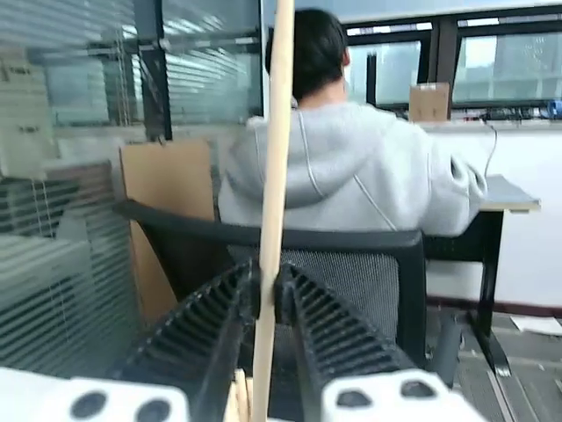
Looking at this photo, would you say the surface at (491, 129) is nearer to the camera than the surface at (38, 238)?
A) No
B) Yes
A)
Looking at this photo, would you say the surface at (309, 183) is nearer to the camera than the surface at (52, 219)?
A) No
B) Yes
B)
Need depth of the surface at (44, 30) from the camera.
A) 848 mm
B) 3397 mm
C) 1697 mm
A)
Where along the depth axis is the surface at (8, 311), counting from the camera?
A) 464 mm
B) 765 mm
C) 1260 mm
B)
